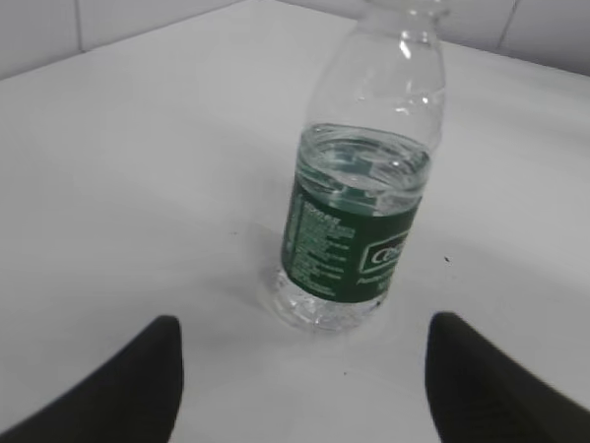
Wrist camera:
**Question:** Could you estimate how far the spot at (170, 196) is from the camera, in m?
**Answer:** Close to 0.318 metres.

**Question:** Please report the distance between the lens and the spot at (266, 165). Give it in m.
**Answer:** 0.367 metres, roughly.

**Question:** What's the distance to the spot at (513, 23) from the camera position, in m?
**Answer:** Maybe 0.685 metres.

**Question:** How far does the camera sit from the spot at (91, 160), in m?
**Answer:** Estimated at 0.336 metres.

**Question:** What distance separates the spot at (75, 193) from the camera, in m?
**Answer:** 0.303 metres, roughly.

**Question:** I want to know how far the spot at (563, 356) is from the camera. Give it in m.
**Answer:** It's roughly 0.250 metres from the lens.

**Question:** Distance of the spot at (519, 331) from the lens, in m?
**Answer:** Roughly 0.261 metres from the viewpoint.

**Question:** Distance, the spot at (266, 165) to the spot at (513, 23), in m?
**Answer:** Around 0.518 metres.

